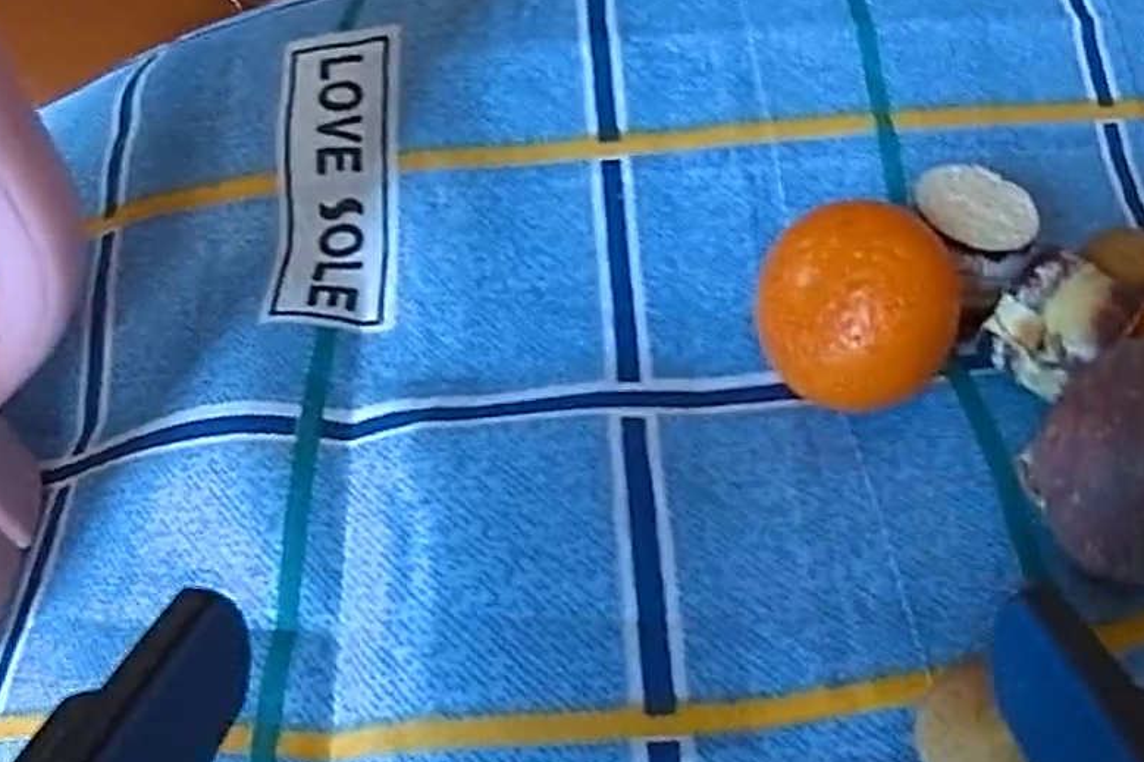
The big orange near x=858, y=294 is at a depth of 179 millimeters.
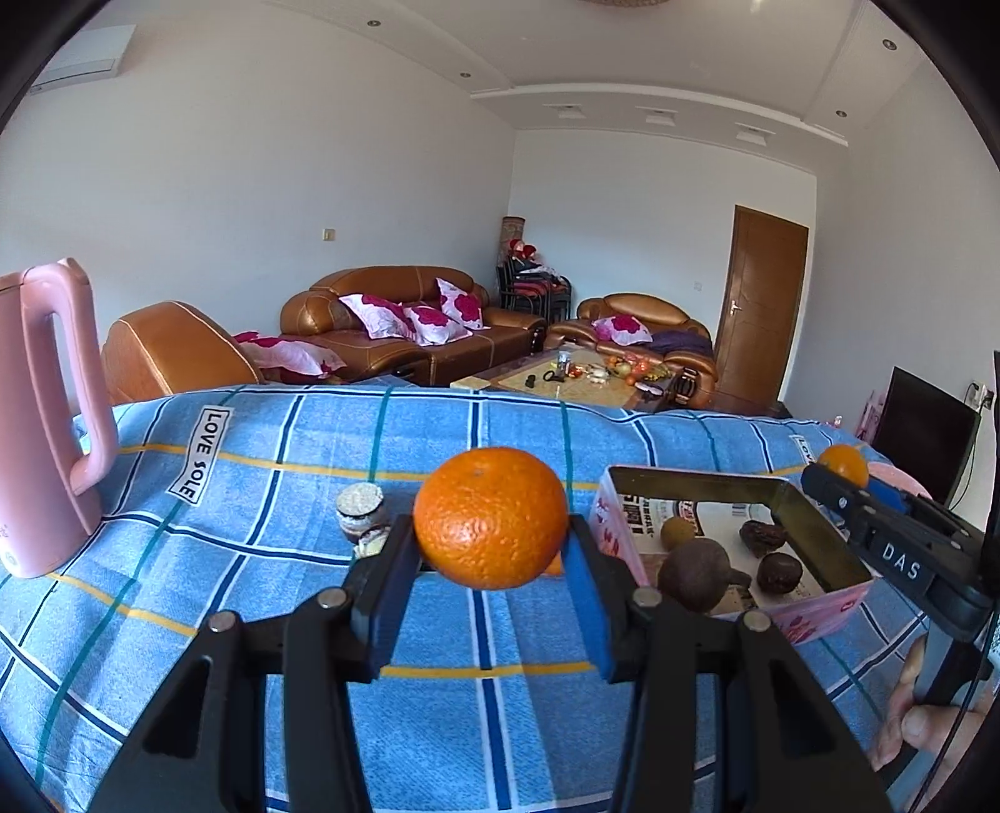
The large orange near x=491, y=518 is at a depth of 99 millimeters.
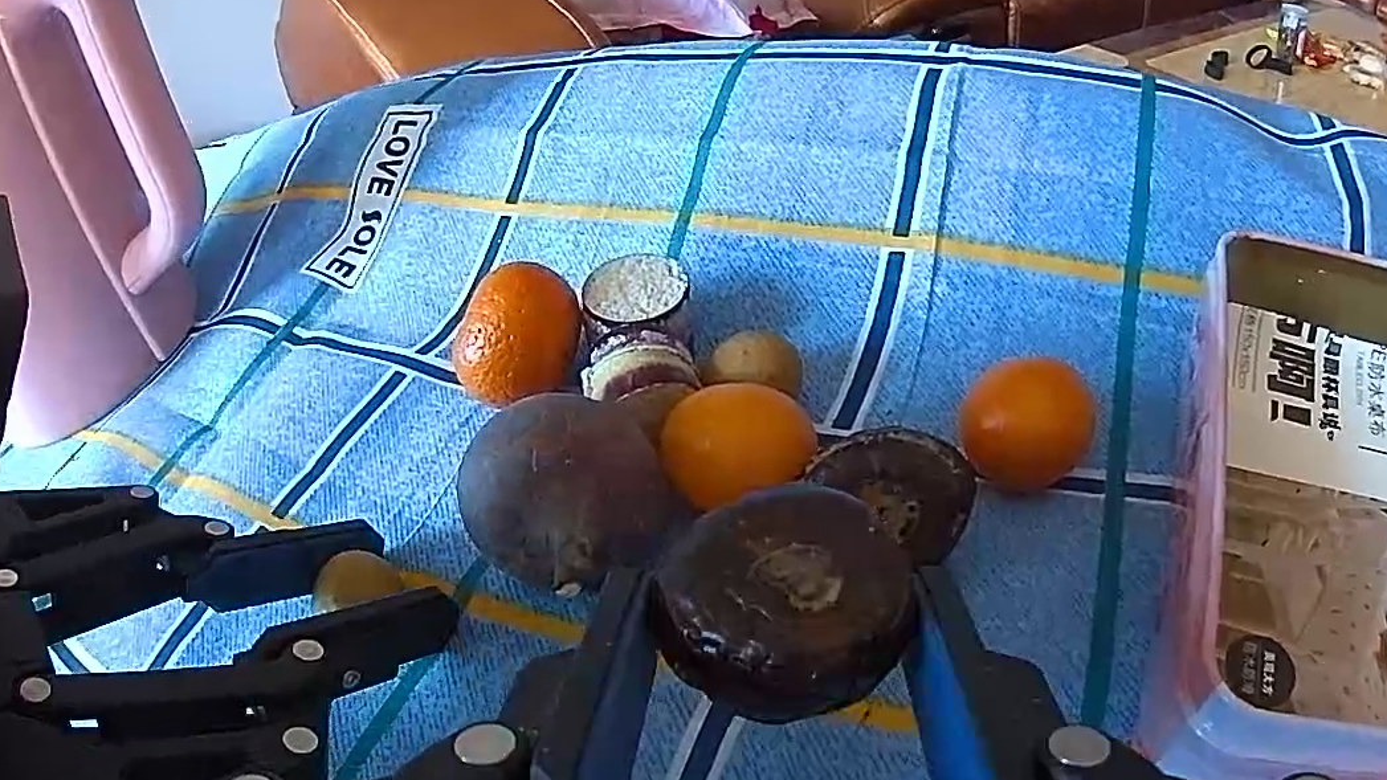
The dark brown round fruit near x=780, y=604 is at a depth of 106 millimeters.
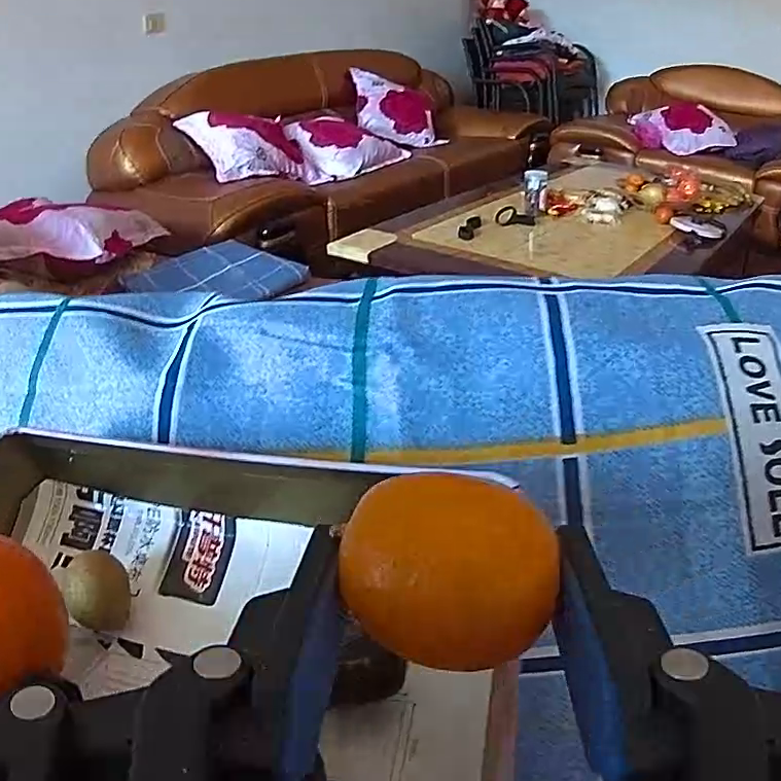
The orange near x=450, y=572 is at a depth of 97 millimeters.
